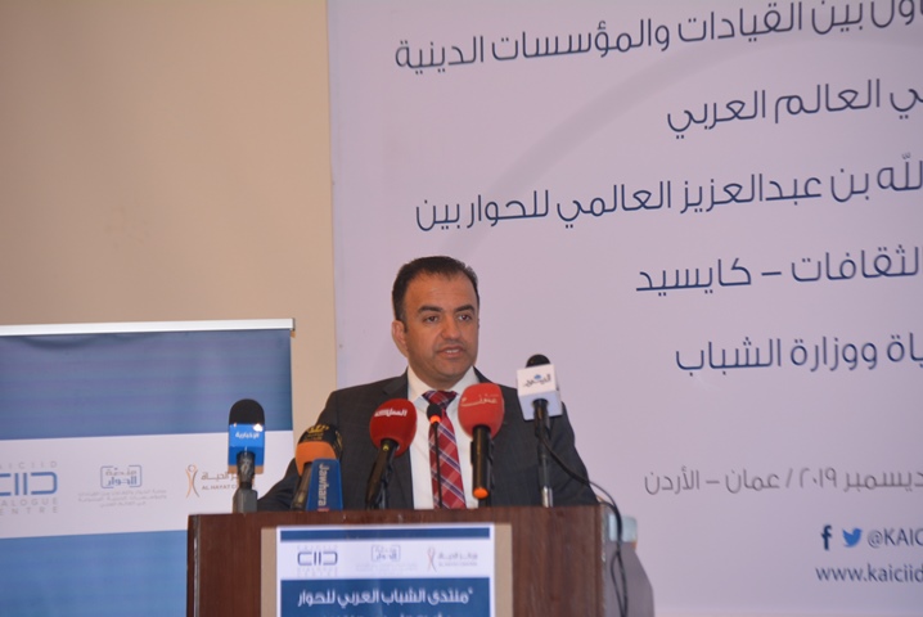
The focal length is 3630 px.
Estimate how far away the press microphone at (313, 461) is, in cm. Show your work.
Edges: (317, 423), (317, 510)
Actual size parallel to the image plane ≈ 16.0 cm
Apparent size = 510 - 423 = 87 px
Distance from the camera = focal length × actual size / apparent size = 3630 × 16.0 / 87 = 667.6 cm
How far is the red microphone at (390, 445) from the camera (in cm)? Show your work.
Edges: (390, 399), (384, 508)
Actual size parallel to the image plane ≈ 19.7 cm
Apparent size = √((390 - 384)² + (508 - 399)²) = 109 px
Distance from the camera = focal length × actual size / apparent size = 3630 × 19.7 / 109 = 656.1 cm
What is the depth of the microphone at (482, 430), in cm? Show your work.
Edges: (481, 382), (481, 505)
Actual size parallel to the image plane ≈ 22.3 cm
Apparent size = 505 - 382 = 123 px
Distance from the camera = focal length × actual size / apparent size = 3630 × 22.3 / 123 = 658.1 cm
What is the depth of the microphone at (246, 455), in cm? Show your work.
Edges: (246, 398), (246, 512)
Actual size parallel to the image plane ≈ 20.7 cm
Apparent size = 512 - 398 = 114 px
Distance from the camera = focal length × actual size / apparent size = 3630 × 20.7 / 114 = 659.1 cm
